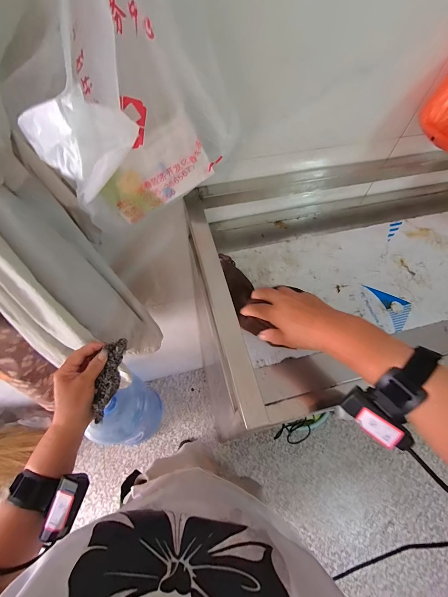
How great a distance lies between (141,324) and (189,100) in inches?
16.46

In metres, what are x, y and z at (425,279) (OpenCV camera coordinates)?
(0.345, -0.033, 0.469)

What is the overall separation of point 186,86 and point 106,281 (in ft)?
0.988

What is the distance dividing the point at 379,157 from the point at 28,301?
0.606 metres

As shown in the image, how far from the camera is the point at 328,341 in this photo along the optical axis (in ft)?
0.989

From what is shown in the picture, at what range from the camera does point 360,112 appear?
39.9 centimetres

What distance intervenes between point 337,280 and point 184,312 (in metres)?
0.498

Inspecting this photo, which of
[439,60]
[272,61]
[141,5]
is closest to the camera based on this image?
[141,5]

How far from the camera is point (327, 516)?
109.5 cm

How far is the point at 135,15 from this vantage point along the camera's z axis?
0.231 m

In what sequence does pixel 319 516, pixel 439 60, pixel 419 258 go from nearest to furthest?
pixel 439 60
pixel 419 258
pixel 319 516

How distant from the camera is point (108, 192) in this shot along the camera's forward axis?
1.171ft

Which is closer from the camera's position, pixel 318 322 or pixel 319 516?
pixel 318 322

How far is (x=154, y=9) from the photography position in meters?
0.242

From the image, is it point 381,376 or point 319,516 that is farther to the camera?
point 319,516

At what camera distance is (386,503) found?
1136mm

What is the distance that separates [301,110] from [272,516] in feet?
2.073

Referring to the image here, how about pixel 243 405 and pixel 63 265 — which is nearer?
pixel 243 405

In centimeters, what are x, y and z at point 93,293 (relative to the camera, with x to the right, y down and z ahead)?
(-21.3, -0.8, 44.6)

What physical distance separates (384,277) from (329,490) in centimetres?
107.7

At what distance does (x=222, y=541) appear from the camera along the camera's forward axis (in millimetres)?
254

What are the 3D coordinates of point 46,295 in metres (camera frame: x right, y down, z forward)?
(-0.251, -0.004, 0.386)

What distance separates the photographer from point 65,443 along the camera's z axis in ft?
1.220
